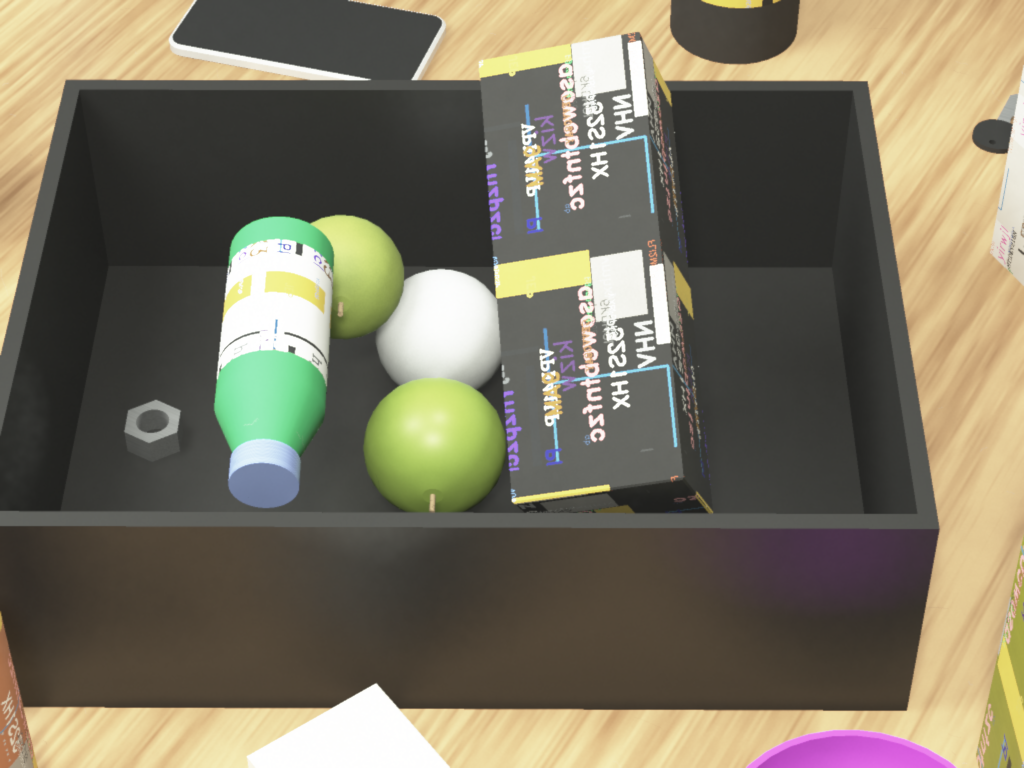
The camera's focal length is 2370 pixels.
Checking: how far is pixel (x=948, y=542) from my camera right now? Reply in plain English.
Maybe 111.9 centimeters.
What depth does the camera see the bottle at (x=274, y=355) at? Reply in plain English.
It's roughly 102.4 centimeters from the lens.
What's the depth to the box at (x=593, y=282)? Reply in plain English.
Maybe 100.7 centimeters.
Given pixel (x=371, y=13) and the nut at (x=150, y=421), return the one closer to the camera. Reply in plain English.
Looks like the nut at (x=150, y=421).
Depth order question: does pixel (x=201, y=693) come after pixel (x=834, y=287) going away from the camera? Write 1 for yes and 0 for no.
0
Which one's further back, the ball at (x=442, y=331) or pixel (x=108, y=22)? Reply in plain English.
Pixel (x=108, y=22), by depth.
At what distance from the camera does pixel (x=449, y=197) appear? Reply in plain English.
Depth: 122.4 centimeters.
